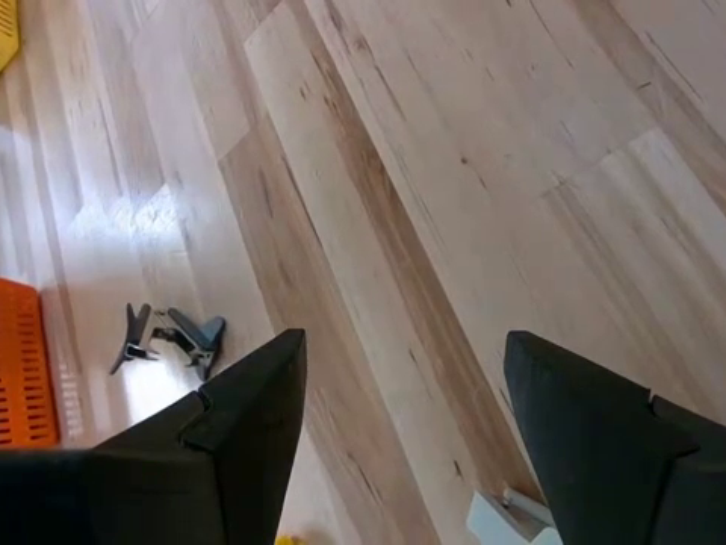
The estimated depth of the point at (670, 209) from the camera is 15.0 cm.
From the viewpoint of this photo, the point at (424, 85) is 20.4 cm away.
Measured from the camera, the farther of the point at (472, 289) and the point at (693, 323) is the point at (472, 289).
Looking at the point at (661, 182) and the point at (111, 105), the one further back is the point at (111, 105).
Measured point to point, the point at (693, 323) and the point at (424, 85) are 13.2 cm apart.
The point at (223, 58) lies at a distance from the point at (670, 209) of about 24.3 cm.
